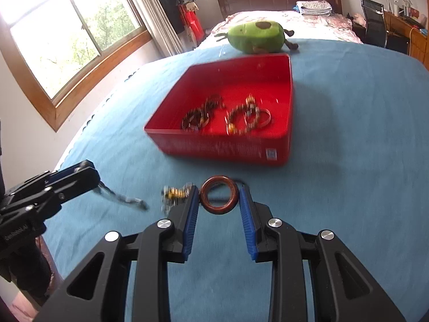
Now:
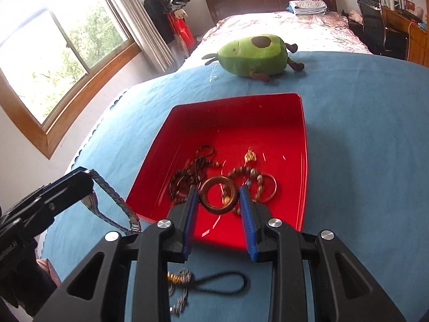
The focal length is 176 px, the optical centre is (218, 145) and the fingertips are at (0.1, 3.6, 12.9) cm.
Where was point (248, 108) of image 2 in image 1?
[249, 67]
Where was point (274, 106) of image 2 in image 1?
[270, 65]
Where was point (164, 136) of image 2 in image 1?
[180, 87]
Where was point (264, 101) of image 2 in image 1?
[262, 61]
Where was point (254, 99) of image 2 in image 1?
[254, 60]
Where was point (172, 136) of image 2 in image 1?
[186, 87]
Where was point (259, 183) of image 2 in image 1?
[256, 112]
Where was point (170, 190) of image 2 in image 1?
[182, 125]
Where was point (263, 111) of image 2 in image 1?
[261, 70]
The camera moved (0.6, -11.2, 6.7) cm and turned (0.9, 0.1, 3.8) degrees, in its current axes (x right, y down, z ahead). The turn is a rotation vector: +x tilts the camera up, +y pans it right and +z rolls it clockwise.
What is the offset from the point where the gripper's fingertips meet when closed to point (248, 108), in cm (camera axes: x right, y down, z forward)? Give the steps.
In image 1: (249, 67)
Lens distortion: too large to triangulate
Estimated depth ≈ 30.6 cm
Right of the camera ≈ 5.2 cm
Down from the camera ≈ -6.6 cm
From the fingertips = (right, down, depth) − fingertips = (5.2, -6.6, 30.6) − (0.1, 3.6, 12.9) = (5.1, -10.2, 17.7) cm
Between the fingers? no
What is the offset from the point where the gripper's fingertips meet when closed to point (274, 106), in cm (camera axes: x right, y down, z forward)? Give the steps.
In image 1: (270, 65)
Lens distortion: too large to triangulate
Estimated depth ≈ 28.1 cm
Right of the camera ≈ 9.4 cm
Down from the camera ≈ -6.6 cm
From the fingertips = (right, down, depth) − fingertips = (9.4, -6.6, 28.1) − (0.1, 3.6, 12.9) = (9.3, -10.2, 15.2) cm
Between the fingers? no
